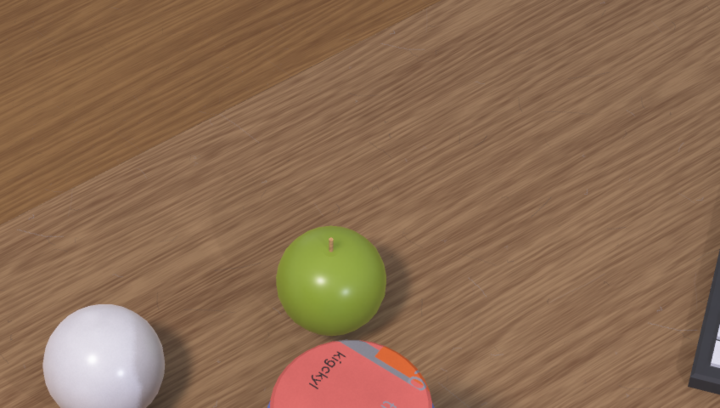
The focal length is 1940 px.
In camera coordinates, the ball at pixel (104, 359) has a depth of 1038 mm.
Of point (598, 342) and point (383, 388), the camera is closer to point (383, 388).
From where the picture was taken, point (486, 224) is about 1176 mm away.
The distance from the camera to point (306, 249) is 1093 mm.
